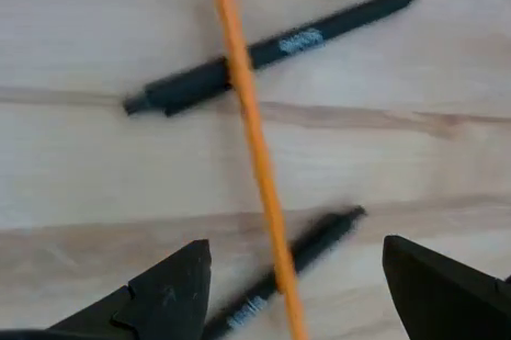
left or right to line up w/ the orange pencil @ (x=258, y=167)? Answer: Left.
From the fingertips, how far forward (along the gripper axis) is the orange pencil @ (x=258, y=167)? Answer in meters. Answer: 0.036 meters.
